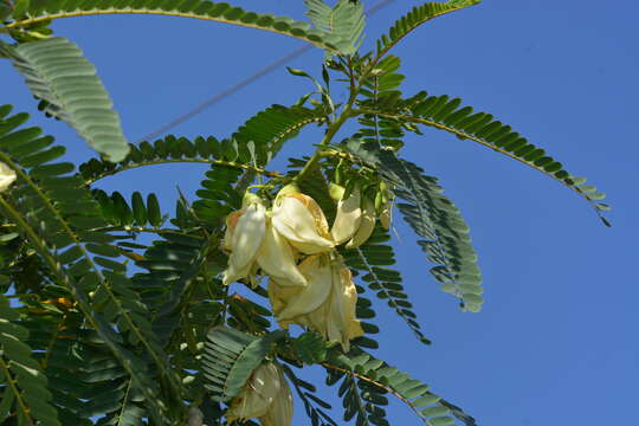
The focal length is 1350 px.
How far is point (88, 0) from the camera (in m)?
1.02
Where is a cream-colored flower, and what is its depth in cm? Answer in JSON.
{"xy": [320, 301], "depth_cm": 113.4}
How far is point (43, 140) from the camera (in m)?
1.00
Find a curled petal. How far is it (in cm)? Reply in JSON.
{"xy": [245, 243], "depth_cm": 109.9}
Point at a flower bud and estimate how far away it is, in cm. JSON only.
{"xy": [347, 217], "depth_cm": 113.1}
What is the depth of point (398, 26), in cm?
114.8
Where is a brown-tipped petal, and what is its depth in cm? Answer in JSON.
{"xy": [311, 289], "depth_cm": 113.5}
